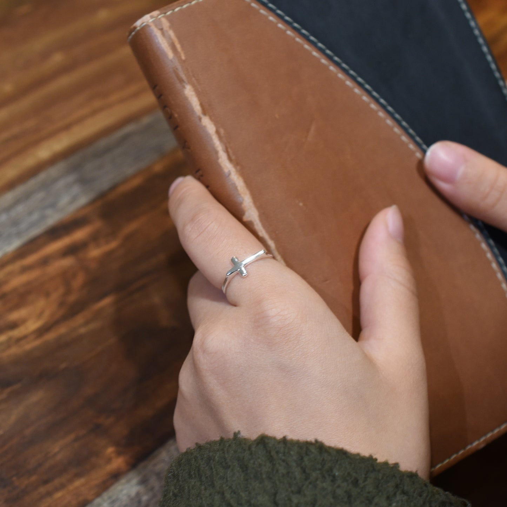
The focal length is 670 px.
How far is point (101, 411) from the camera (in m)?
0.262
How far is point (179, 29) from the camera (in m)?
0.230
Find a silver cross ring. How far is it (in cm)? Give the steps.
Location: (241, 266)
Edge pixels: (222, 284), (265, 250)
Size in pixels = √((265 - 222)² + (284 - 250)²) = 55 px
True size ≈ 1.8 cm
Depth = focal length × true size / size in pixels = 670 × 1.8 / 55 = 21.9 cm
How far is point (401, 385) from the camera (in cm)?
21.8
